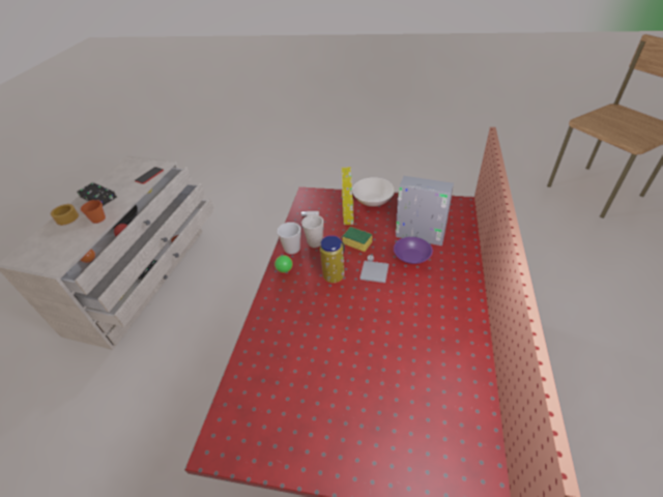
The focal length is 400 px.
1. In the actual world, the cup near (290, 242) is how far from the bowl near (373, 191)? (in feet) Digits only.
1.5
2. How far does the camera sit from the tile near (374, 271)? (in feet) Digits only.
4.4
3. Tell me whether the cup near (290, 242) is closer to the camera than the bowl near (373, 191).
yes
